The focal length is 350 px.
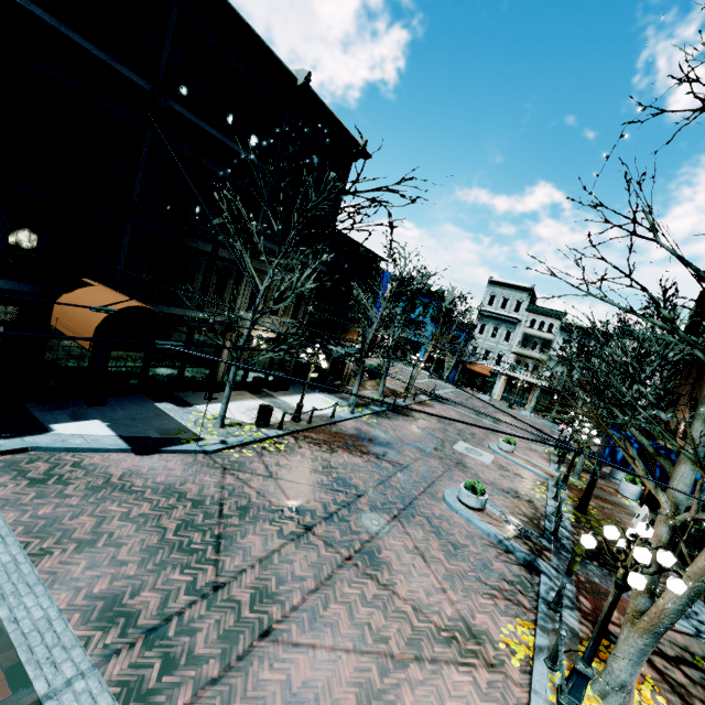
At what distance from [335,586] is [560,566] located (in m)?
7.63

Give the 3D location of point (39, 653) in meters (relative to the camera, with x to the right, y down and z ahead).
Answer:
(-4.41, 4.24, 4.96)

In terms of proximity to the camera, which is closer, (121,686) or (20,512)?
(121,686)

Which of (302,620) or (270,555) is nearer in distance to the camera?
(302,620)

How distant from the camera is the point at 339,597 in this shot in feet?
24.5

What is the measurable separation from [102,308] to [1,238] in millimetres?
9116

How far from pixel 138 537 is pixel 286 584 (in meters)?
3.29

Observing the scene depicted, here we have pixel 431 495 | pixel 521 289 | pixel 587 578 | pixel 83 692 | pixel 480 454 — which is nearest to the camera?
pixel 83 692

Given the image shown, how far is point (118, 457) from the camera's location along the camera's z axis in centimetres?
989

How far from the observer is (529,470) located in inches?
778

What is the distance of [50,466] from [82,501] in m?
1.71

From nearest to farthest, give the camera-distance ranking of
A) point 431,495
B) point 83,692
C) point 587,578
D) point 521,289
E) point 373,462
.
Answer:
point 83,692 < point 587,578 < point 431,495 < point 373,462 < point 521,289

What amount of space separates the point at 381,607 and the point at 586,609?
19.6ft

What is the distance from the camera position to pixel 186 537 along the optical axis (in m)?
7.83

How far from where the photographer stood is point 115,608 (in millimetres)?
5875

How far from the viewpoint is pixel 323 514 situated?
398 inches

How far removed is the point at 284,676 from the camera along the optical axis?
5621 millimetres

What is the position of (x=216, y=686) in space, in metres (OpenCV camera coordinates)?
(-2.01, 4.95, 5.21)

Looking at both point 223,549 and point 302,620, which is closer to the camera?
point 302,620

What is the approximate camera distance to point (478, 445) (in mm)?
21812

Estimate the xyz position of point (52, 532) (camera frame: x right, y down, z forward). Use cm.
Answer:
(-590, 354, 693)

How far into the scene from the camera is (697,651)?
8.98m

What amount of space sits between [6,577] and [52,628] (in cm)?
138
